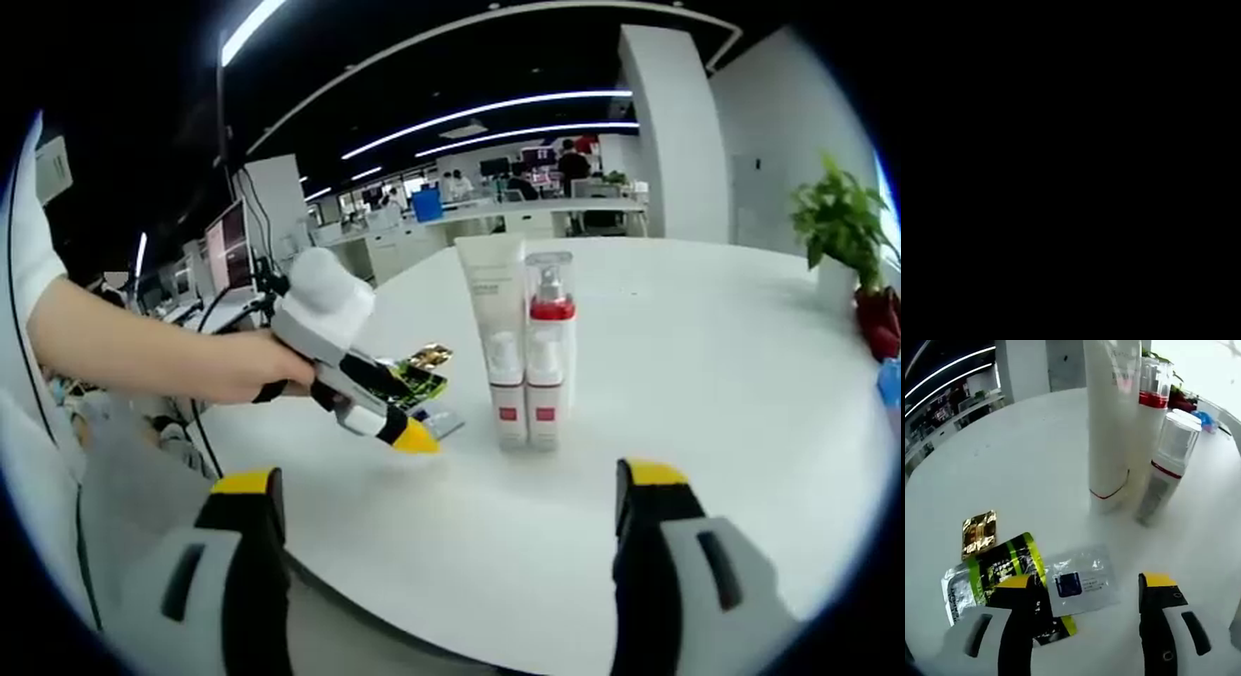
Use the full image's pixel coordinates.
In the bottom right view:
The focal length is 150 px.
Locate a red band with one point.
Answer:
[1152, 403]

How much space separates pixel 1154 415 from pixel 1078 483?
0.445 ft

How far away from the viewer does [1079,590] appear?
12.3cm

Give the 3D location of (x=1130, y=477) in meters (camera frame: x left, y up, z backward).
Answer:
(-0.066, 0.036, -0.159)

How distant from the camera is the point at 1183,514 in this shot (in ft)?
0.526

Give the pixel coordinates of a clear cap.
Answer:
(1166, 462)

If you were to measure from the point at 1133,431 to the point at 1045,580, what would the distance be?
0.515ft

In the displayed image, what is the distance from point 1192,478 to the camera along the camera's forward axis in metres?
0.202

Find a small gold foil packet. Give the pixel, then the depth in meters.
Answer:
(979, 532), 0.169 meters

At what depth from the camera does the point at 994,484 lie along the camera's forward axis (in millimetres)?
225

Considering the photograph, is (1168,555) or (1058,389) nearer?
(1168,555)

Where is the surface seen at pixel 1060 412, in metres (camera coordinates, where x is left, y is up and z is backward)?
(0.049, 0.326, -0.430)

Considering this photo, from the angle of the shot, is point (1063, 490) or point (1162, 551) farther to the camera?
point (1063, 490)

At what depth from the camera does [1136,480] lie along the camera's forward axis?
0.527 feet

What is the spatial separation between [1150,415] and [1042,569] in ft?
0.574

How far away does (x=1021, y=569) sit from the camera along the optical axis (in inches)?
5.40

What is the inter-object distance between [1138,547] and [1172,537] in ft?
0.160

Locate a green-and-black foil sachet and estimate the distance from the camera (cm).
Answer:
(994,571), 13.6 cm

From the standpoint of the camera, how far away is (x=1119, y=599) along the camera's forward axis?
11.4cm

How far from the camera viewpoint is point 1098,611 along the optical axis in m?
0.110

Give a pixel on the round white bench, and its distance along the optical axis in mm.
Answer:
[1019, 459], 261 mm

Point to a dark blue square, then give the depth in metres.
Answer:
[1076, 583], 0.127 metres

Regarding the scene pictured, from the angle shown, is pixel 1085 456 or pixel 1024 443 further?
pixel 1024 443
